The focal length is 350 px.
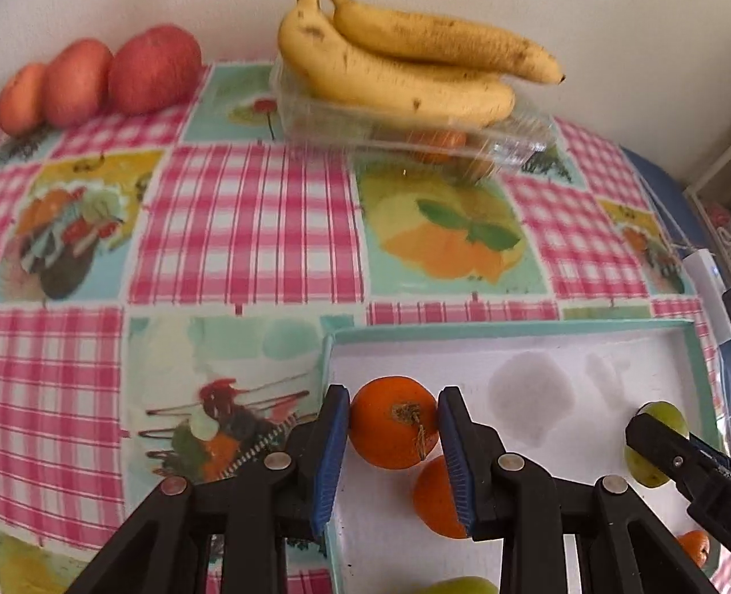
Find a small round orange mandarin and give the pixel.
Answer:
[394, 422]

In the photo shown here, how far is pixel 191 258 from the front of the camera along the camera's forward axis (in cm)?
16.4

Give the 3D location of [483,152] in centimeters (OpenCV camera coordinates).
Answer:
(7.1, -8.9, 19.3)

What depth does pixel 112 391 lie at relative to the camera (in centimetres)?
13.0

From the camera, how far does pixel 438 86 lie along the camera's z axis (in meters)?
0.175

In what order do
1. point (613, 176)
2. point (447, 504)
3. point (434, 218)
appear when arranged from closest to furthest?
point (447, 504)
point (434, 218)
point (613, 176)

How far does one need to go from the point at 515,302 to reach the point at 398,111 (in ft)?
0.415

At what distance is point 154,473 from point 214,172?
17.0 cm

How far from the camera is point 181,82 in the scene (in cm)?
20.3

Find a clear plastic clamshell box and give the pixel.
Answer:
(430, 135)

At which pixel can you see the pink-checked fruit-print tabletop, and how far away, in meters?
(247, 232), 0.176 meters

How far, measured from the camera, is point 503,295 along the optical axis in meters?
0.191

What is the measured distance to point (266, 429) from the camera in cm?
14.2

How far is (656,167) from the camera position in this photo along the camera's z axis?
39.8 centimetres

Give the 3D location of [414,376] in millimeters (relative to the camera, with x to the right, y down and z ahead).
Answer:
(23, 37, 160)

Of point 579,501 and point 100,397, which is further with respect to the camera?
point 100,397

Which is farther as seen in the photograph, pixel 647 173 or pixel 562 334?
pixel 647 173

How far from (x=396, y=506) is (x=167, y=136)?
26.8 cm

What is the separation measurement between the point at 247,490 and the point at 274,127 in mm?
234

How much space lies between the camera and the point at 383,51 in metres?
0.184
